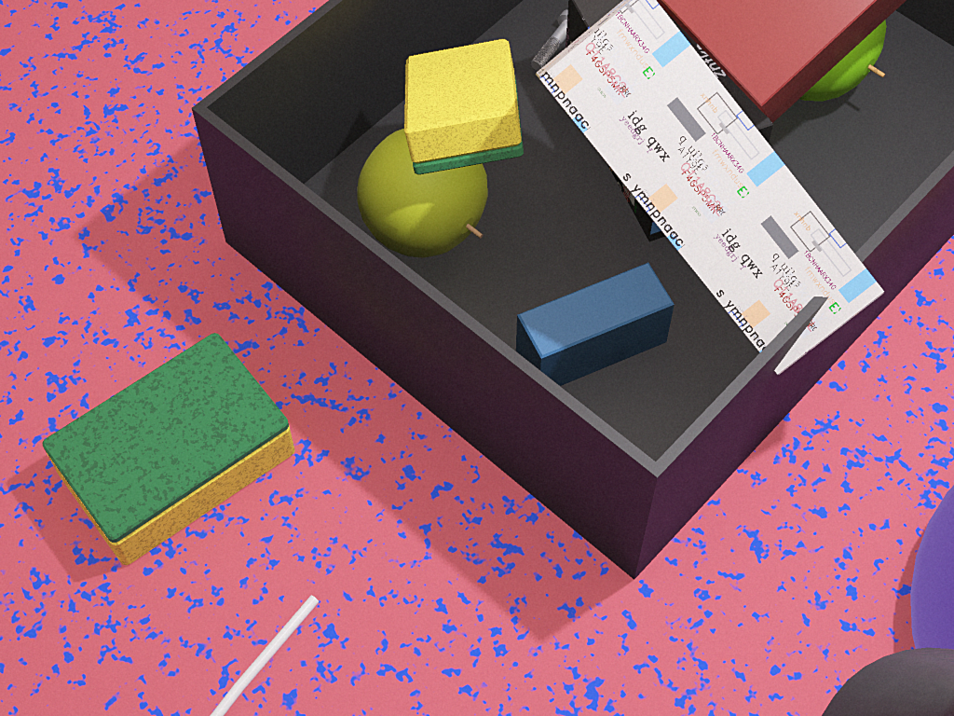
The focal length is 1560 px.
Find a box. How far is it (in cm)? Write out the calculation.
Pixel: (707, 176)
Endpoints: (589, 28), (831, 332)
Size in pixels = sqrt((831 - 589)^2 + (332 - 28)^2) = 389 px
Physical size ≈ 17.9 cm
Depth = focal length * physical size / size in pixels = 1560 * 17.9 / 389 = 71.8 cm
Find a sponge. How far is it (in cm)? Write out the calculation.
Pixel: (462, 107)
Endpoints: (404, 117), (517, 96)
Size in pixels = sqrt((517 - 404)^2 + (117 - 96)^2) = 115 px
Physical size ≈ 5.8 cm
Depth = focal length * physical size / size in pixels = 1560 * 5.8 / 115 = 78.7 cm
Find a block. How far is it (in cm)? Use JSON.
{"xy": [596, 325], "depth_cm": 80.5}
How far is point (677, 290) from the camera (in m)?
0.864
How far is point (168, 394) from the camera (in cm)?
79.5
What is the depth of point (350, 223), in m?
0.745
